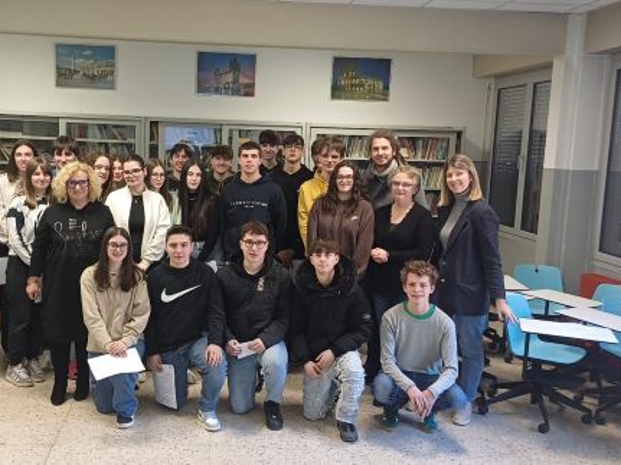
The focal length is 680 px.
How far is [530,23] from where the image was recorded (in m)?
5.95

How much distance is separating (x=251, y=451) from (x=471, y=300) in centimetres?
148

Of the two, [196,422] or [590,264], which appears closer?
[196,422]

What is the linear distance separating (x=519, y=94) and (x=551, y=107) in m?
1.59

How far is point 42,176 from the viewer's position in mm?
4013

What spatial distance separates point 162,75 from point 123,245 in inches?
176

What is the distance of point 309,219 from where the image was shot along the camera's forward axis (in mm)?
4129

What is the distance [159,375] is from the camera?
3.75 meters

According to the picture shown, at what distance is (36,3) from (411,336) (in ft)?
12.9

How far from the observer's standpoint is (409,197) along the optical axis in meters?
4.06

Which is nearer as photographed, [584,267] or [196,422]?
[196,422]

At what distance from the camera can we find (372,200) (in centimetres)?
429

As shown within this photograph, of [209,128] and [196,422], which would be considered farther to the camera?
[209,128]

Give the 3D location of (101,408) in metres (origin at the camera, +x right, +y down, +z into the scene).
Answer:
(-1.17, 0.99, 3.71)

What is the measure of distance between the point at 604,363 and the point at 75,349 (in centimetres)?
346

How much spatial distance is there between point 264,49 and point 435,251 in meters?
4.42

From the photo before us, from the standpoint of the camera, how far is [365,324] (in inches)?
148

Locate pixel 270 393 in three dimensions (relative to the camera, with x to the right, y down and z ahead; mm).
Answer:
(-224, 888, 3746)

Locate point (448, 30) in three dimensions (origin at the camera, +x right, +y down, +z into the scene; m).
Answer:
(1.16, -1.70, 5.92)

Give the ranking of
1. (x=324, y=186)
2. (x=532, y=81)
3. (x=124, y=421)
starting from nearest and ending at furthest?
(x=124, y=421)
(x=324, y=186)
(x=532, y=81)

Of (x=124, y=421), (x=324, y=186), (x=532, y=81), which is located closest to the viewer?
(x=124, y=421)

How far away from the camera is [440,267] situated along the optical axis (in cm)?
401

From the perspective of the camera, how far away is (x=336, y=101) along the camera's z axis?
795 centimetres
